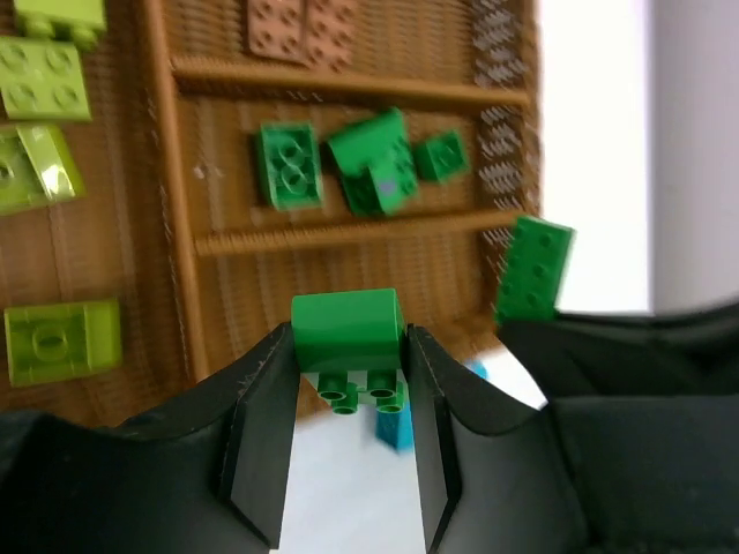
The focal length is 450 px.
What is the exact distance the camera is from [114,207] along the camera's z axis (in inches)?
9.38

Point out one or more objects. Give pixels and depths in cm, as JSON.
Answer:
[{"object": "divider", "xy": [346, 83], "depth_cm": 25.2}, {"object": "green brick", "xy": [346, 321], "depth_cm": 13.1}]

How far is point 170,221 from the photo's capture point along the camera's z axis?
0.216m

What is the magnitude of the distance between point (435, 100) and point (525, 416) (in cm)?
27.8

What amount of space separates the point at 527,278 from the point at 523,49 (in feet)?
0.659

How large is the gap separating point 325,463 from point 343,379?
227mm

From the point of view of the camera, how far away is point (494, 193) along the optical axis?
37.8 cm

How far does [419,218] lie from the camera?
1.035ft

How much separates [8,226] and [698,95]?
2.327 feet

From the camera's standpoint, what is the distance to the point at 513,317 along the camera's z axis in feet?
0.787

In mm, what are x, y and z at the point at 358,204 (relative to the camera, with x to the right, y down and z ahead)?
(-11, -51, 315)

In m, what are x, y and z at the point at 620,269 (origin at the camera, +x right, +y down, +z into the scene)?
(0.310, -0.010, 0.565)

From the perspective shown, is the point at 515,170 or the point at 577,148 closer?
the point at 515,170

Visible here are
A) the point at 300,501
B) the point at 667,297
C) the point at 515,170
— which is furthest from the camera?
the point at 667,297

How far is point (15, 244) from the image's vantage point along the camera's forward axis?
0.216 m

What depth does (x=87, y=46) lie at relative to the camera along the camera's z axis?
20.8cm

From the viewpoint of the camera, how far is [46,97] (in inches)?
7.85

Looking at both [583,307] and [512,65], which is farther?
[583,307]
